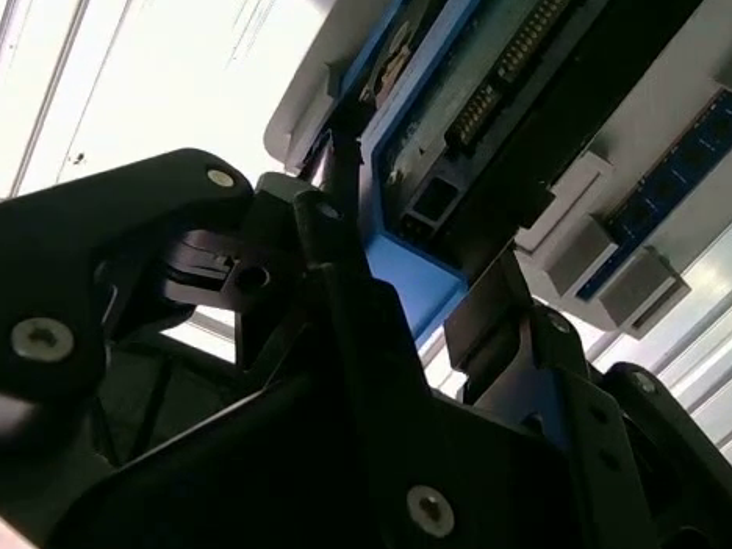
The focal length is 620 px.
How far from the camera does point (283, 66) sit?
9.95 inches

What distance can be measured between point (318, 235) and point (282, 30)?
0.167 m

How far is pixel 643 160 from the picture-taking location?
0.273m

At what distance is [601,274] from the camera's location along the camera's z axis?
279 millimetres

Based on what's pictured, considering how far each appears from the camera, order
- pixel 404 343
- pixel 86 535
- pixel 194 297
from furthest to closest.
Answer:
pixel 194 297
pixel 404 343
pixel 86 535

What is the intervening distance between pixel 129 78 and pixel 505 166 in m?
0.200

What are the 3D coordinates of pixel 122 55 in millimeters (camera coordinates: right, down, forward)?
(-100, -90, 249)

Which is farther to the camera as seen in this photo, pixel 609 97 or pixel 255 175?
pixel 255 175

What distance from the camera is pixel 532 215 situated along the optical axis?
116 mm

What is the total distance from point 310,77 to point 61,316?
0.203 metres

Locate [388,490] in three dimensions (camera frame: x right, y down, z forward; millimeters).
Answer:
(2, 23, 67)

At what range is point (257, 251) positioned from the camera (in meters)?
0.108

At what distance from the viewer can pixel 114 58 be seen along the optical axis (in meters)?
0.249

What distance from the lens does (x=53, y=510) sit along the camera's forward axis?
6.2cm

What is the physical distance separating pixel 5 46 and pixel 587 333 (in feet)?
1.011

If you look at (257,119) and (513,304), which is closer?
(513,304)

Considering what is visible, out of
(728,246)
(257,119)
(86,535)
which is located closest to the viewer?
(86,535)

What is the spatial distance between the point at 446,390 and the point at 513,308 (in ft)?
0.778

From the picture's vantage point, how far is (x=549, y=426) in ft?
0.315

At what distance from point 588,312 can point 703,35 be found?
140mm

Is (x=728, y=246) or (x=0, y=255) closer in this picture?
(x=0, y=255)

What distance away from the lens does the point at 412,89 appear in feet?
0.450

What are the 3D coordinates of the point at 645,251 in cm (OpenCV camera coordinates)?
(13.5, -1.1, 29.8)
